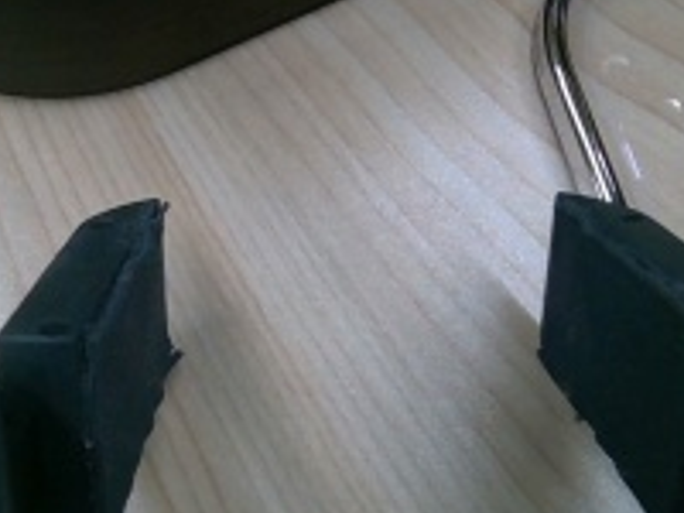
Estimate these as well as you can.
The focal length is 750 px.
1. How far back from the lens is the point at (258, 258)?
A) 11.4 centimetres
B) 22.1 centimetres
A
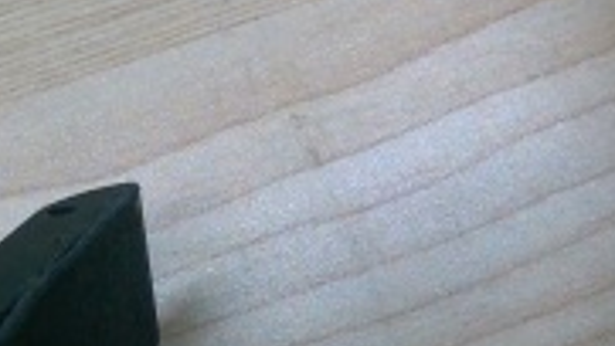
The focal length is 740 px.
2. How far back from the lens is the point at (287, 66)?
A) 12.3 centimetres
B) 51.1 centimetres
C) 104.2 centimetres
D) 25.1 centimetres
A
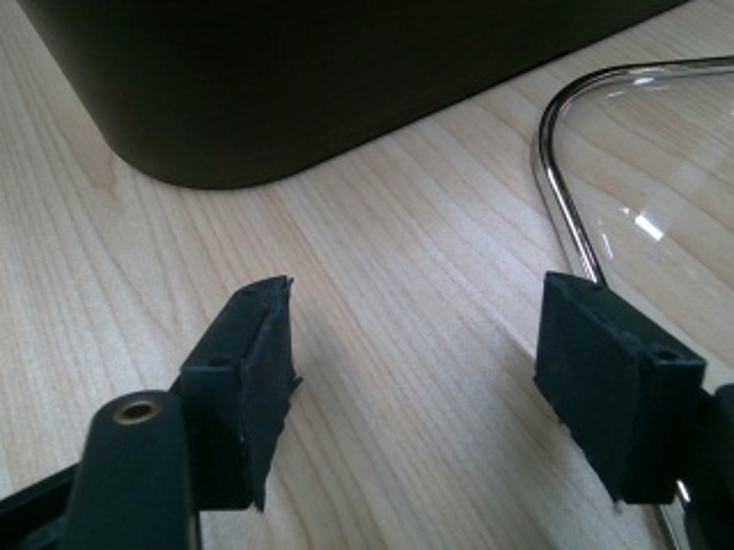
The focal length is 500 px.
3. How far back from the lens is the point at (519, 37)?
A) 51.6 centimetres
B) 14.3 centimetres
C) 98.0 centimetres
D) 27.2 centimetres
B
